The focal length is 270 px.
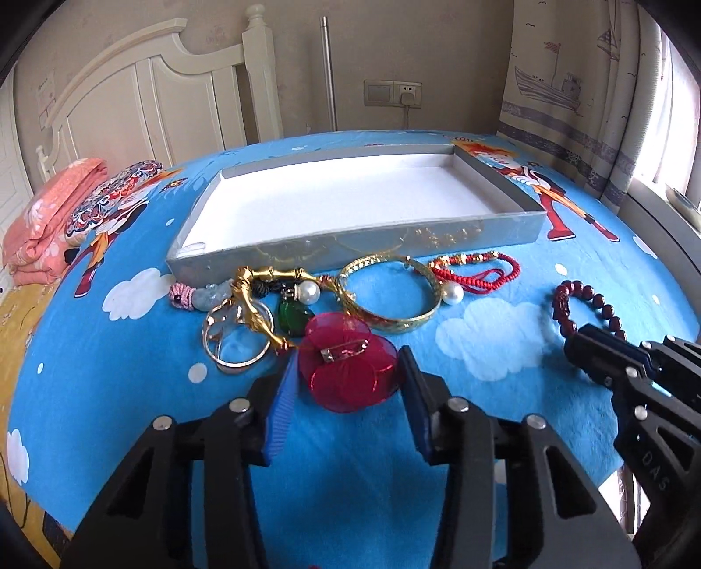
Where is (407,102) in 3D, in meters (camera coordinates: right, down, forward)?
(0.174, -0.560, 0.663)

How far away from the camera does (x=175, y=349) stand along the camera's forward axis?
0.450ft

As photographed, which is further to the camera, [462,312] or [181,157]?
[181,157]

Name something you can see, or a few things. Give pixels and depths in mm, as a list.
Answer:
- red flower brooch (350,372): 104 mm
- grey tray (503,230): 177 mm

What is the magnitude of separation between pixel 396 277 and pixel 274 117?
0.748 metres

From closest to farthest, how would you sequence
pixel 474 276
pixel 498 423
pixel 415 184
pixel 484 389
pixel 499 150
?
pixel 498 423 < pixel 484 389 < pixel 474 276 < pixel 415 184 < pixel 499 150

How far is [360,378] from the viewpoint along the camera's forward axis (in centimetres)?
10.3

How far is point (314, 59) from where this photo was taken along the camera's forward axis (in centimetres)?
57.5

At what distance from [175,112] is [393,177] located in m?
0.858

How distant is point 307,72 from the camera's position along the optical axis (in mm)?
606

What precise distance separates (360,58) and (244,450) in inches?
34.57

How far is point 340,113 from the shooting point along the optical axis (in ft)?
2.300

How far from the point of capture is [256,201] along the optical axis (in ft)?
0.816

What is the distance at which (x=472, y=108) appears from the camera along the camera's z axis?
25.54 inches

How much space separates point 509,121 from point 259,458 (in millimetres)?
737

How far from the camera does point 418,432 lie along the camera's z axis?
7.6cm

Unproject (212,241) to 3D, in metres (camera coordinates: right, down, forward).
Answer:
(-0.115, -0.039, 0.204)

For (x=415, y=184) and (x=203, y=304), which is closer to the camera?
(x=203, y=304)
